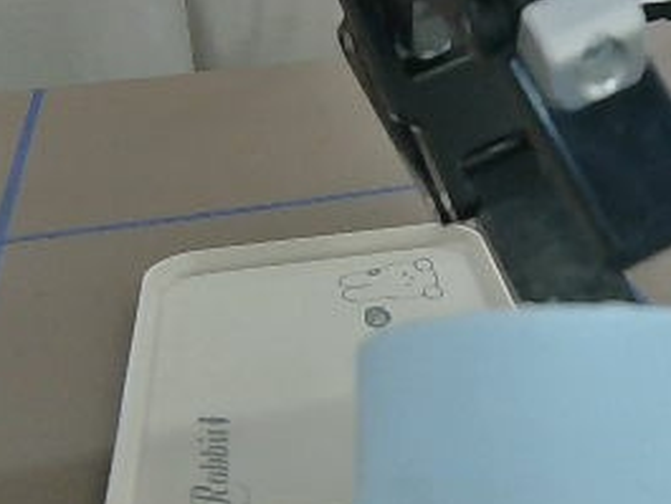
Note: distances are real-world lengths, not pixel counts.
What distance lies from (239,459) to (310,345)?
115 mm

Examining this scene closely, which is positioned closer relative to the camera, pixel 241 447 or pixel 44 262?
pixel 241 447

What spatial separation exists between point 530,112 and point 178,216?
698 mm

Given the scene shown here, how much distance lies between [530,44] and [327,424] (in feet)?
1.40

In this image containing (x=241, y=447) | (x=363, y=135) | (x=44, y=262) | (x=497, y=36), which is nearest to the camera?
(x=497, y=36)

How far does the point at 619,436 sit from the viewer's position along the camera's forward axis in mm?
106

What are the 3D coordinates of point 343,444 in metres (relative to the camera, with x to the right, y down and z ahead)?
(0.005, 0.097, 0.602)

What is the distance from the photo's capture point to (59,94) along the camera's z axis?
1232mm

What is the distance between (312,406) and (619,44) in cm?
44.4

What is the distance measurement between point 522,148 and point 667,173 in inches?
2.86

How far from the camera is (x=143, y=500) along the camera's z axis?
1.894 feet

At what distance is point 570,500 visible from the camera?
10.7 centimetres

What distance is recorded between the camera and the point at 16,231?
2.990 feet

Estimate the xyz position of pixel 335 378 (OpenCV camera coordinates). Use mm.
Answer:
(1, 70, 663)

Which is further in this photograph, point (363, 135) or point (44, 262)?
point (363, 135)

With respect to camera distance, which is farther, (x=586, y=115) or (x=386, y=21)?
(x=386, y=21)

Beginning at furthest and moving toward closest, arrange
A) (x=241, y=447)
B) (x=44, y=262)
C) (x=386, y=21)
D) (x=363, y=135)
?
(x=363, y=135) > (x=44, y=262) > (x=241, y=447) > (x=386, y=21)

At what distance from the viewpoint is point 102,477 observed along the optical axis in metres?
0.60

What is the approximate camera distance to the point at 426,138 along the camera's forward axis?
30.6 cm

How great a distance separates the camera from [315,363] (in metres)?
0.68

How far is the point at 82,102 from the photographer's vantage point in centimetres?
119.9

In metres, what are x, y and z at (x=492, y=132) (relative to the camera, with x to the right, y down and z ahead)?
(0.041, -0.031, 0.304)
